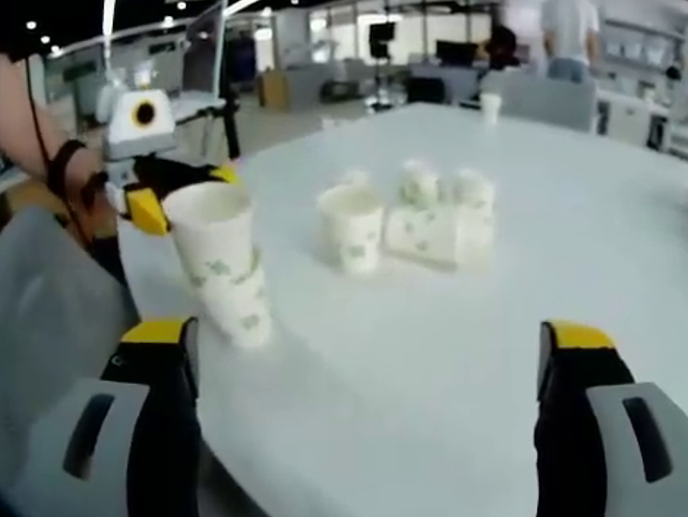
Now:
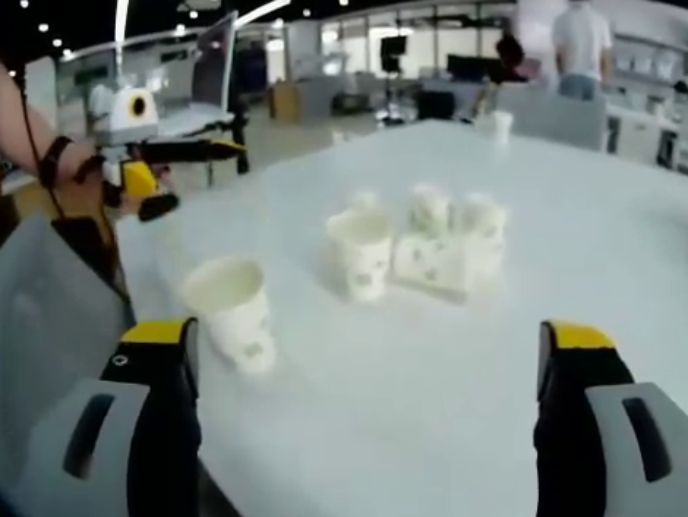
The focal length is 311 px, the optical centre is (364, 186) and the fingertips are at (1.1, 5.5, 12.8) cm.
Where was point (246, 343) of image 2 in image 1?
[243, 315]
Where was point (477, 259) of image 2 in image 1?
[468, 231]
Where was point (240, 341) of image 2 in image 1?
[238, 314]
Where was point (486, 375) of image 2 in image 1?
[480, 342]
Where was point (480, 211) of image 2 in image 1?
[469, 185]
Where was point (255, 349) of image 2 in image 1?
[252, 321]
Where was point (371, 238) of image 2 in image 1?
[362, 210]
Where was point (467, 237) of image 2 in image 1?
[457, 210]
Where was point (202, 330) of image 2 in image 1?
[202, 322]
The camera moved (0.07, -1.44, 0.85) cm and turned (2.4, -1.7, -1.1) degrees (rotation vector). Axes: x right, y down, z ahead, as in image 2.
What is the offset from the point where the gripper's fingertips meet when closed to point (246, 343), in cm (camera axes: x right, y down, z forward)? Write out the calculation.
Same point in image 1: (243, 315)
Lens distortion: too large to triangulate
Depth ≈ 21.5 cm
Right of the camera ≈ -9.5 cm
Down from the camera ≈ 12.7 cm
From the fingertips = (right, down, depth) - fingertips = (-9.5, 12.7, 21.5) - (1.1, 5.5, 12.8) = (-10.6, 7.2, 8.7) cm
Would closing now pinch that exact spot? no
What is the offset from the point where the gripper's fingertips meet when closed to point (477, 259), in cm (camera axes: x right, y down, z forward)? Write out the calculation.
Same point in image 1: (468, 231)
Lens distortion: too large to triangulate
Depth ≈ 33.3 cm
Right of the camera ≈ 12.9 cm
Down from the camera ≈ 8.4 cm
From the fingertips = (right, down, depth) - fingertips = (12.9, 8.4, 33.3) - (1.1, 5.5, 12.8) = (11.8, 2.9, 20.5) cm
Would closing now pinch that exact spot? no
